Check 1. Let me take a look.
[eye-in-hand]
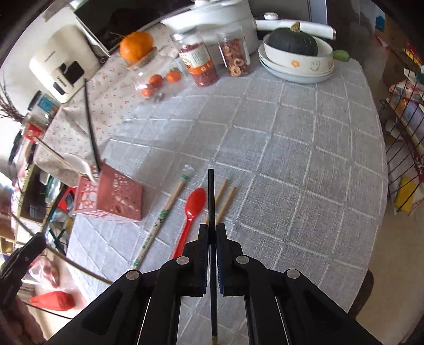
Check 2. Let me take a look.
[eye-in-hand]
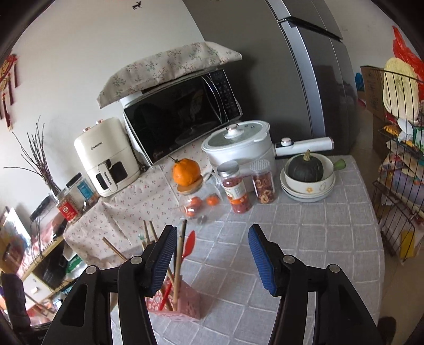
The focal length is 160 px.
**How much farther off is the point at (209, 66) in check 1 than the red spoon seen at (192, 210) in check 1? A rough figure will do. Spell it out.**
Forty-nine millimetres

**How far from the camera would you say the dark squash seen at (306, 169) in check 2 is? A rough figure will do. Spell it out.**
Three hundred fifty-eight millimetres

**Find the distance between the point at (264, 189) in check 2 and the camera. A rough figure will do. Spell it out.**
Four hundred thirty-eight millimetres

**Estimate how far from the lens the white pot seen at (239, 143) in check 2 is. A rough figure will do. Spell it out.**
Four hundred twenty-five millimetres

